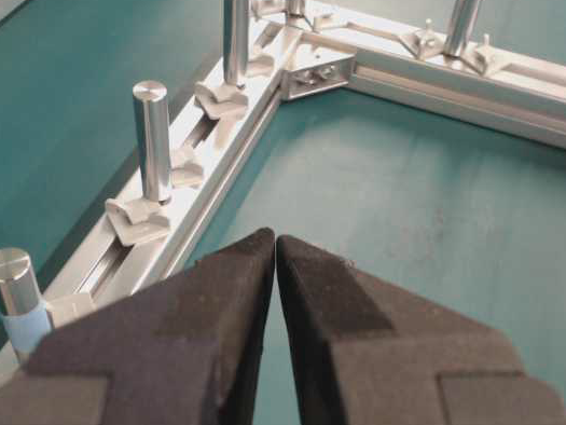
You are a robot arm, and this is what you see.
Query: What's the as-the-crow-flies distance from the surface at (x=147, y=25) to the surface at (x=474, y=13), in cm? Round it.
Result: roughly 19 centimeters
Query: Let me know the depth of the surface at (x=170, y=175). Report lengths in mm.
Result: roughly 267 millimeters
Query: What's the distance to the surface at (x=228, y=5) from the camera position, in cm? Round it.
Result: roughly 30 centimeters
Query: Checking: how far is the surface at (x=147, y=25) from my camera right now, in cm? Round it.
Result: roughly 41 centimeters
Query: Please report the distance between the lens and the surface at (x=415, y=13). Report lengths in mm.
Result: roughly 441 millimeters
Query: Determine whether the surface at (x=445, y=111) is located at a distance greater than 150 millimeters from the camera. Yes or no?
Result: yes
